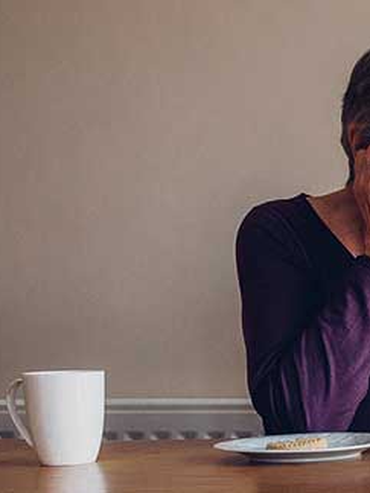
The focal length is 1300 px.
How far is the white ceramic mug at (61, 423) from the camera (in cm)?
109.2
